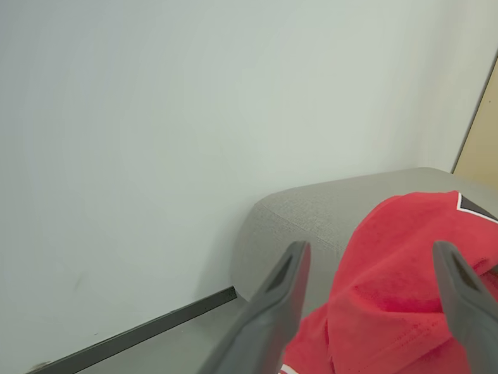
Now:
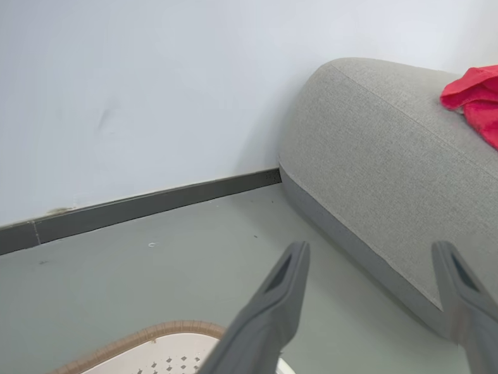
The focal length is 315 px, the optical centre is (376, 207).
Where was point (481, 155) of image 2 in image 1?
hidden
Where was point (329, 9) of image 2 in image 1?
[255, 159]
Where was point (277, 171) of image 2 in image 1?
[233, 289]
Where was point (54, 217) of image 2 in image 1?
[36, 372]
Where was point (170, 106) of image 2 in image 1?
[128, 263]
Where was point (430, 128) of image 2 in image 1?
[338, 245]
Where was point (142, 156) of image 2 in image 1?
[109, 307]
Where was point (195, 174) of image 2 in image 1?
[158, 309]
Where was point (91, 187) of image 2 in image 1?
[67, 341]
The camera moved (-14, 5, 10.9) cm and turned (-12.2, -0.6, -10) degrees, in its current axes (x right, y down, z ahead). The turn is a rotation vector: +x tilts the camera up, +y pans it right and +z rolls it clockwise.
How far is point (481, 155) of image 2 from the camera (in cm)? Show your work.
Same point in image 1: hidden, so can't triangulate
Depth ≈ 43.4 cm
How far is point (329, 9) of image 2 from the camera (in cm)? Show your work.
Same point in image 1: (255, 159)
Lens distortion: small
With the camera's turn undone = (255, 159) rotated by (12.2, 0.6, 10) degrees = (268, 66)
Shift in x = 268 - 329 = -61 px
Pixels from centre = 268 - 376 = -108 px
Depth = (focal length × move right - pixels from centre × move ahead) / shift = (315 × (-14) - (-108) × 10.9) / (-61) = (-4410 - (-1177.2)) / (-61) = -3232.8 / (-61) = 53.0 cm
